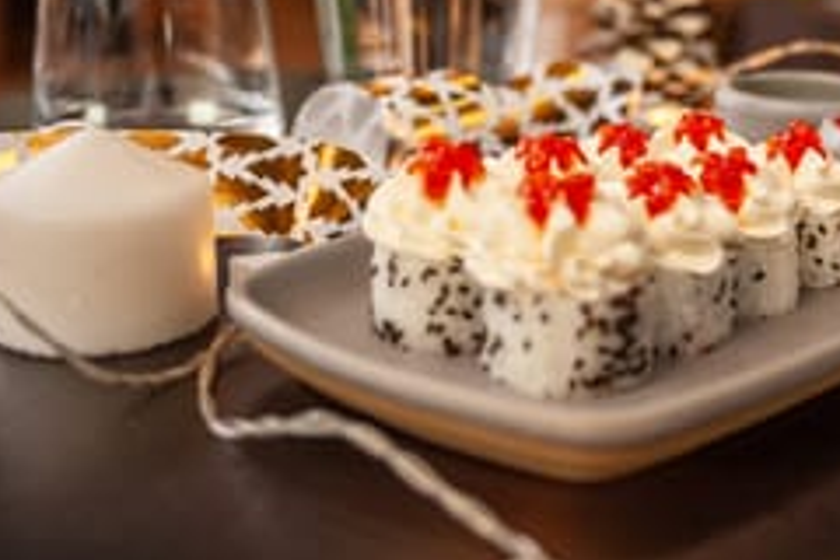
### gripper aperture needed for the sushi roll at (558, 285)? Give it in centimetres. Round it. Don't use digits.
Four centimetres

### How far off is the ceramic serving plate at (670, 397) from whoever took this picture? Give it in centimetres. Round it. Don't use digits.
Fifty-two centimetres

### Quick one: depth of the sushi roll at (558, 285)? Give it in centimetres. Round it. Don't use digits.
Fifty-two centimetres

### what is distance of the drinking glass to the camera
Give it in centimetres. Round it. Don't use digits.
Seventy-five centimetres

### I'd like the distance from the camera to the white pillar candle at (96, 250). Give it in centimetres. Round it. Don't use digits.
Fifty-eight centimetres

